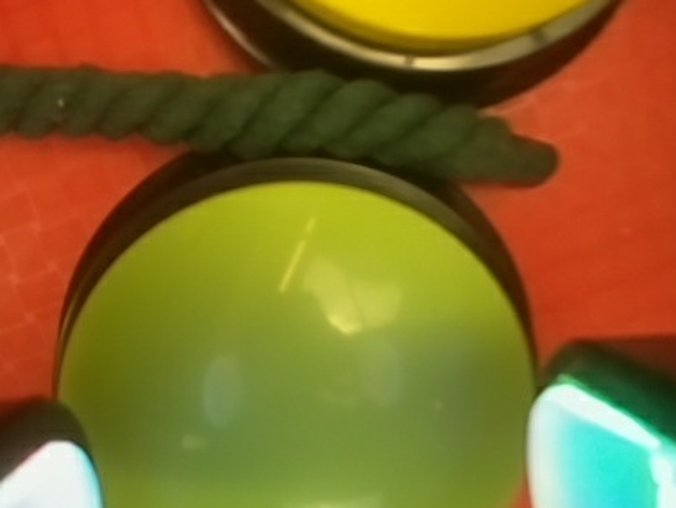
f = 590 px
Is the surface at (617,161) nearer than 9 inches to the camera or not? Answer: Yep.
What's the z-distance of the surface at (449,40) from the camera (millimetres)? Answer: Approx. 80 millimetres.
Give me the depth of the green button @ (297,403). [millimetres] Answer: Approx. 83 millimetres.
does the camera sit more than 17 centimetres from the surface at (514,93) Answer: Nope.
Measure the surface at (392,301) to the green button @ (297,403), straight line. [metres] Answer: Approx. 0.019 metres.
